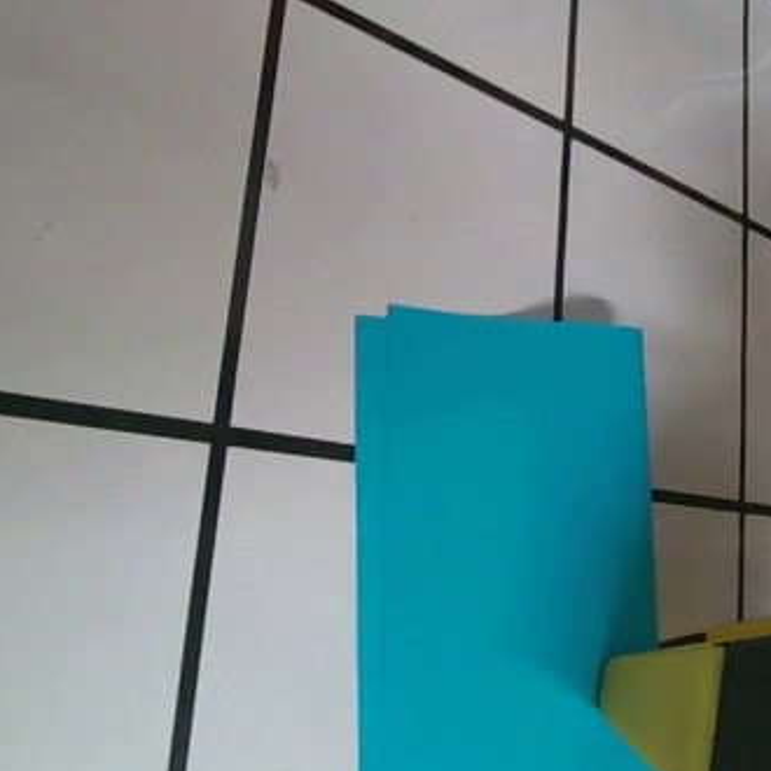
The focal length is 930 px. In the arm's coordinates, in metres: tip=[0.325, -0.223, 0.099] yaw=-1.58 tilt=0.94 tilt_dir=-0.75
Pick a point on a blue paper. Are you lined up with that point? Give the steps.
Blue paper: pixel (505, 512)
Where the gripper would land if it went straight down: (56, 567)
Gap right in the picture ≈ 0.112 m
Gap up in the picture ≈ 0.006 m
Picture right, in the arm's axes = (cos(yaw), sin(yaw)) = (cos(-1.58), sin(-1.58)) = (-0.009, -1.000)
Picture up, in the arm's axes = (-sin(yaw), cos(yaw)) = (1.000, -0.009)
Move = gap right × picture right + gap up × picture up = 0.112 × (-0.009, -1.000) + 0.006 × (1.000, -0.009) = (0.005, -0.112) m
Goal = tip + move = (0.325, -0.223) + (0.005, -0.112) = (0.330, -0.335) m
Distance to move = √(0.005² + (-0.112)²) = 0.112 m
Lined up (within 0.02 m)? 0.112 ≥ 0.02, so no
